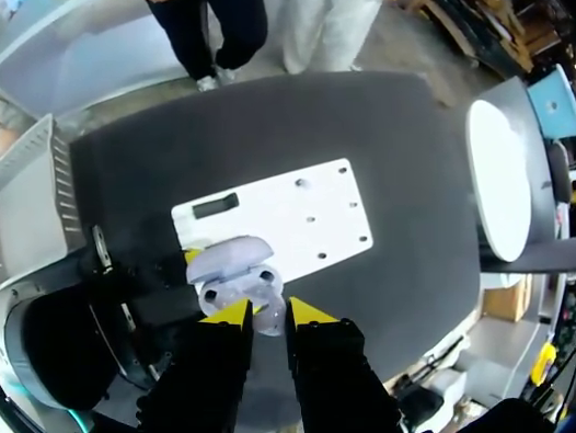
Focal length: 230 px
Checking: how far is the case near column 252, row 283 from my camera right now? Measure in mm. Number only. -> 121
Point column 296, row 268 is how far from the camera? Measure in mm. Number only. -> 346
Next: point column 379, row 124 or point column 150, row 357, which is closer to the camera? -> point column 150, row 357
